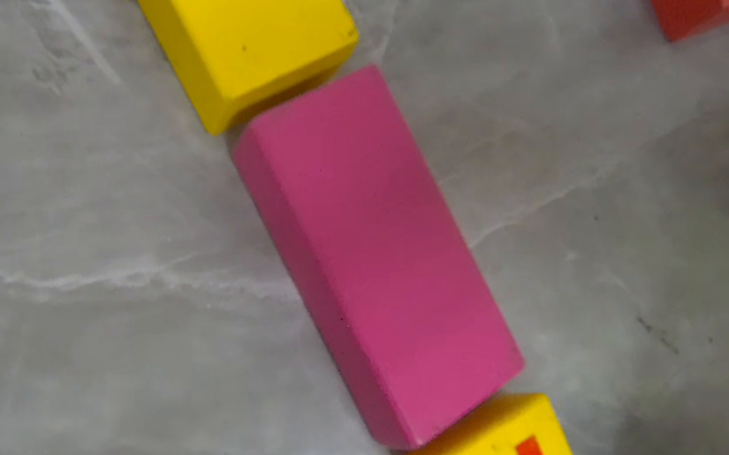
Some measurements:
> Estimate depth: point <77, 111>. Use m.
0.105 m.
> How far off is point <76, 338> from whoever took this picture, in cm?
9.4 cm.
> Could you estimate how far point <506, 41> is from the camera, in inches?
6.0 in.
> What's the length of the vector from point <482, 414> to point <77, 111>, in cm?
9.1 cm.
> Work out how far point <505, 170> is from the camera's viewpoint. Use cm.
14.3 cm.
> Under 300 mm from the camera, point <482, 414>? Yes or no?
Yes.
